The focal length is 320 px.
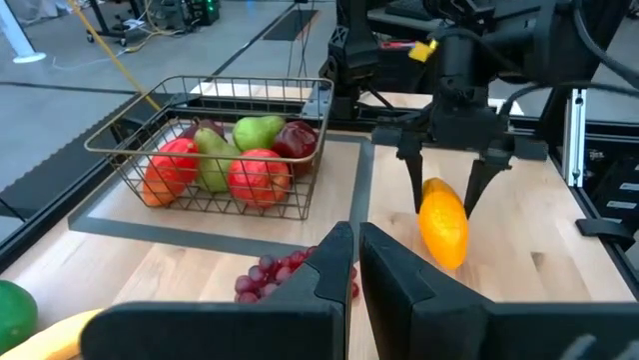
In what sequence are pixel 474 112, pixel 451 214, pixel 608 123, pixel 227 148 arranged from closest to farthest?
pixel 474 112
pixel 451 214
pixel 227 148
pixel 608 123

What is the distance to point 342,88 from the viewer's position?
58.8 centimetres

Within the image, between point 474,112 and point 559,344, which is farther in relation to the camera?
point 474,112

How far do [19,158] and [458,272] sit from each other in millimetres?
2773

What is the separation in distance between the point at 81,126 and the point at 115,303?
2670 millimetres

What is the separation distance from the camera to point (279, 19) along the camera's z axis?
449.5cm

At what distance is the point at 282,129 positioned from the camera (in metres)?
0.478

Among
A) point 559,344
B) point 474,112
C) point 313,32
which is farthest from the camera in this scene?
point 313,32

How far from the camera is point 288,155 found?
0.456 metres

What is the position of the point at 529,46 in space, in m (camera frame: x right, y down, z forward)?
(0.174, -0.114, 0.268)

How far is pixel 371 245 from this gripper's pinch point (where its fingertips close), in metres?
0.024

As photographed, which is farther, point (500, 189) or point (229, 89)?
point (229, 89)

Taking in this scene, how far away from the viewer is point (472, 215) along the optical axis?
44.0cm

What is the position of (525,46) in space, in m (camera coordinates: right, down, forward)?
(0.173, -0.116, 0.271)

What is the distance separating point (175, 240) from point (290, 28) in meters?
4.401

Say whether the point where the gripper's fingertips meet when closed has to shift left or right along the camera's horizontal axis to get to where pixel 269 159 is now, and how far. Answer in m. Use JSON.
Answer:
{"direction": "left", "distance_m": 0.067}

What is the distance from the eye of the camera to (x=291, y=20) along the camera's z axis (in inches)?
180.36

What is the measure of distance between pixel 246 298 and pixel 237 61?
11.488ft

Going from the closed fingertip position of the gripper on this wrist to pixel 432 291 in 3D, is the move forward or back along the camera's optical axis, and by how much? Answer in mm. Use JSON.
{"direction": "back", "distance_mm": 48}

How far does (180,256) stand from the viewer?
0.400 metres

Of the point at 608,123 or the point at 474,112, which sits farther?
the point at 608,123

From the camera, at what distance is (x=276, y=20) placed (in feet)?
14.636

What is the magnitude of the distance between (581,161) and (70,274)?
0.717 m

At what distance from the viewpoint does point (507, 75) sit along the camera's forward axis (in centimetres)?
30.8

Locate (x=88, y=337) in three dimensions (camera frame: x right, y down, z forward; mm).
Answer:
(-27, 18, 37)

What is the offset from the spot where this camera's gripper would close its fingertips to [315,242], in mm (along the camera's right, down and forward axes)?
(-19, 56, 303)

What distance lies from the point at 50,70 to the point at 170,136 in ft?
12.661
